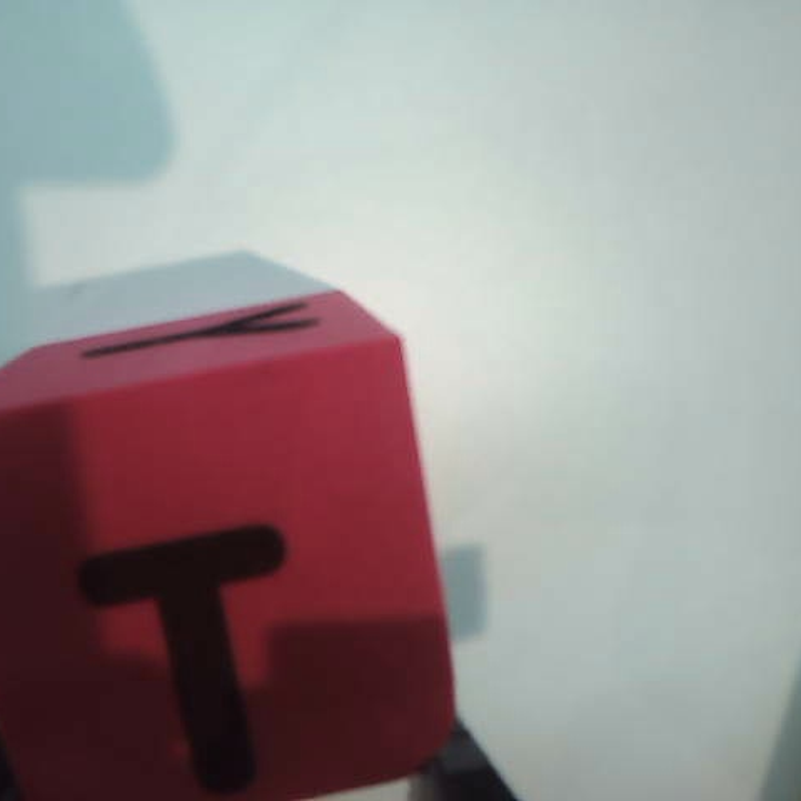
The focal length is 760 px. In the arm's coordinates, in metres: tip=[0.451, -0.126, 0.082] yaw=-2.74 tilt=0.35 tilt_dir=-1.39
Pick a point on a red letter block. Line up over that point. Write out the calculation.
Red letter block: at (176, 509)
Spot straight below the gripper: (240, 706)
Offset right in the image ≈ -0.006 m
Offset up in the image ≈ 0.031 m
Image right, in the arm's axes = (cos(yaw), sin(yaw)) = (cos(-2.74), sin(-2.74)) = (-0.920, -0.391)
Image up, in the arm's axes = (-sin(yaw), cos(yaw)) = (0.391, -0.920)
Move = offset right * image right + offset up * image up = -0.006 * (-0.920, -0.391) + 0.031 * (0.391, -0.920) = (0.018, -0.026) m
Goal = tip + move = (0.451, -0.126) + (0.018, -0.026) = (0.469, -0.152) m
Length of the move = sqrt(0.018^2 + (-0.026)^2) = 0.032 m
Lined up before moving (within 0.02 m)? 0.032 >= 0.02, so no
